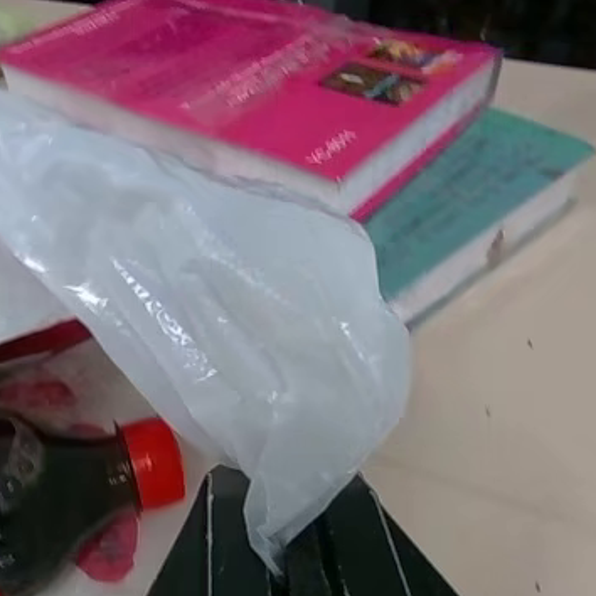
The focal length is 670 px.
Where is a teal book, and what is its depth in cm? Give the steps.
Pixel: (497, 187)
Edge pixels: (431, 162), (512, 250)
Size in pixels = √((512 − 431)² + (250 − 162)²) = 120 px
Actual size ≈ 5.8 cm
Distance from the camera = focal length × actual size / size in pixels = 670 × 5.8 / 120 = 32.4 cm
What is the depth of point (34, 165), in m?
0.091
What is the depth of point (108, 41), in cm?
36.5
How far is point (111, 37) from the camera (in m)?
0.368
